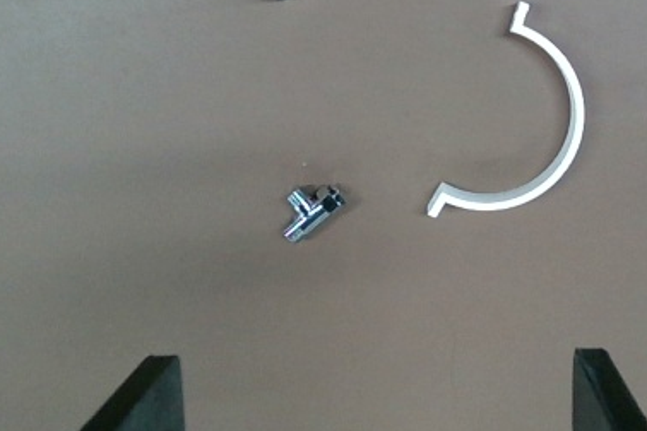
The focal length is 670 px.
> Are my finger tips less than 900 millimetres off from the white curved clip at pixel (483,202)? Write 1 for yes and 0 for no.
1
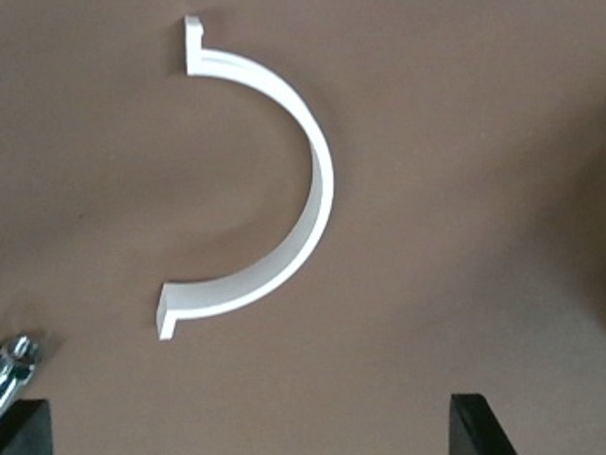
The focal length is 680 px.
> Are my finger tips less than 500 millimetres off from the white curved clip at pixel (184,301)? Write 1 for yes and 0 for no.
1
